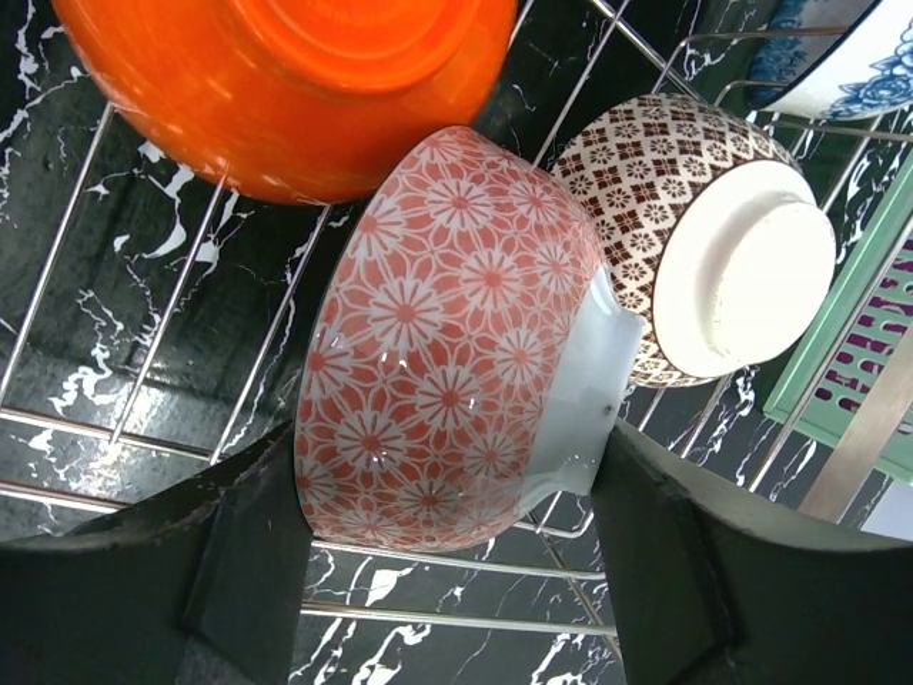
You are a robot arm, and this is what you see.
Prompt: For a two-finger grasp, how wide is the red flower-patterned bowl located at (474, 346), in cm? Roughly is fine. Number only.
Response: 7

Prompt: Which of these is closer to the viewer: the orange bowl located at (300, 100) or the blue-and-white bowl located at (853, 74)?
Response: orange bowl

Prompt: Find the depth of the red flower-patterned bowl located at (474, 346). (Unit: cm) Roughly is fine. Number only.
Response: 10

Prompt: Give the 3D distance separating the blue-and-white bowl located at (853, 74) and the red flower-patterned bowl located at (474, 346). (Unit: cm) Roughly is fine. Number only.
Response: 15

